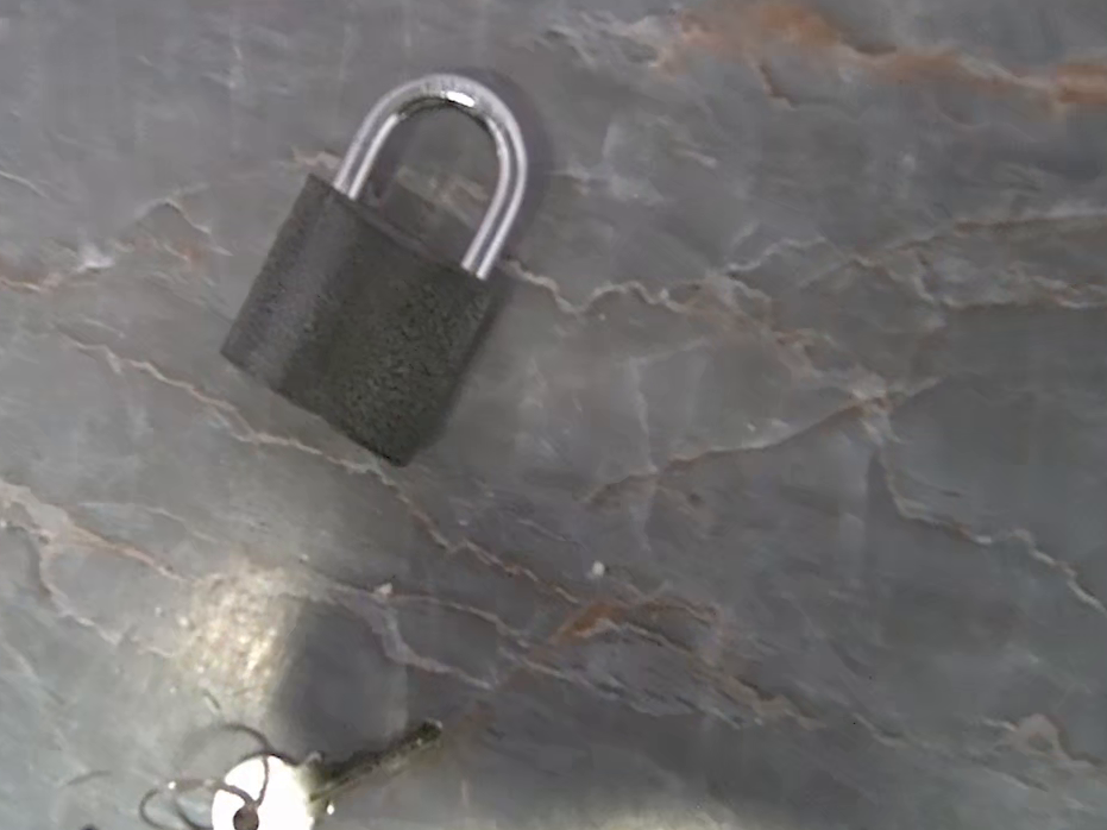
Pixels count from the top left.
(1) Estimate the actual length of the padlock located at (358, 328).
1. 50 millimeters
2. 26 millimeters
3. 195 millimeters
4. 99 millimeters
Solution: 1
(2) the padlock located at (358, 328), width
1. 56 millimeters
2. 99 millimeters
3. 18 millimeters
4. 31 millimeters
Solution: 4
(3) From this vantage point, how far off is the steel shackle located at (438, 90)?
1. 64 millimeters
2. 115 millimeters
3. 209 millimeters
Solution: 2
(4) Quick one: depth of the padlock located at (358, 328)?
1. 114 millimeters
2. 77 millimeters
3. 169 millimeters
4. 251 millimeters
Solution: 1
